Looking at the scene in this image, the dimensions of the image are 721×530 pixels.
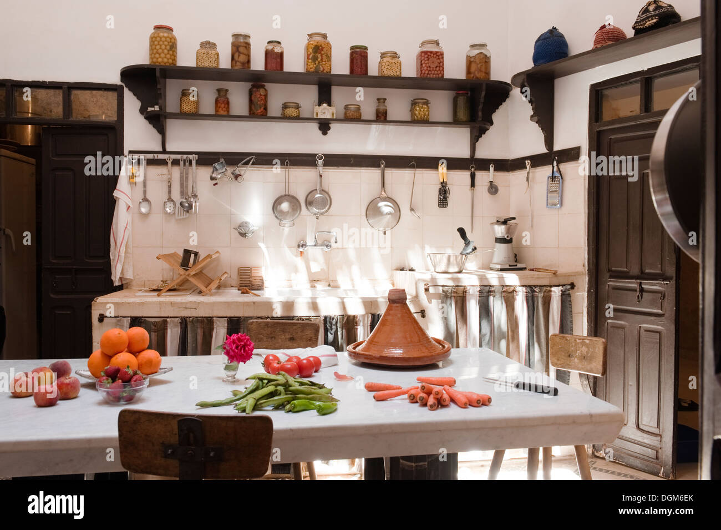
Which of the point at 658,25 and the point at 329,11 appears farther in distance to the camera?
the point at 329,11

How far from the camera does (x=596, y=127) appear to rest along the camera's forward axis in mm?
3740

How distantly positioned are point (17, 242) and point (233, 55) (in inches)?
100

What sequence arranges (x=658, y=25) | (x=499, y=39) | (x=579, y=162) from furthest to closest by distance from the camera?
(x=499, y=39) > (x=579, y=162) > (x=658, y=25)

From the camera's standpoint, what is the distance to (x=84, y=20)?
4098 millimetres

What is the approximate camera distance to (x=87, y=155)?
4207mm

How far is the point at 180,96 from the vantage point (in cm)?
420

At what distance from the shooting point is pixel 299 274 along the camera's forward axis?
14.3ft

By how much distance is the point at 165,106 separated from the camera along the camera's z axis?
412cm

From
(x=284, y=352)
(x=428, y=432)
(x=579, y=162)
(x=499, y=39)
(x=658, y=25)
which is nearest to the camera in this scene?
(x=428, y=432)

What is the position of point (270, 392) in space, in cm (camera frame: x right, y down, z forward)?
(-27, 39, 174)

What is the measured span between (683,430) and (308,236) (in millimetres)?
2851

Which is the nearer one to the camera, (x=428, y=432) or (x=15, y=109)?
(x=428, y=432)

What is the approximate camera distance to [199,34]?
422cm

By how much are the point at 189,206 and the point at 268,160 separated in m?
0.67

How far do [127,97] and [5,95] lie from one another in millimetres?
818

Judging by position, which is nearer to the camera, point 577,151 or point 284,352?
point 284,352

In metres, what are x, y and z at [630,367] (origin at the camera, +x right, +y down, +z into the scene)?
(1.64, 0.62, 3.47)

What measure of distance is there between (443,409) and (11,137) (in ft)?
18.3

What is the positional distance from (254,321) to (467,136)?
2606 millimetres

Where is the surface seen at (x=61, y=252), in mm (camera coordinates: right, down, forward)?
(-2195, -90, 4195)

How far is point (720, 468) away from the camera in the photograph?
0.48 meters

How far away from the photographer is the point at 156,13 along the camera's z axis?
4.17 m
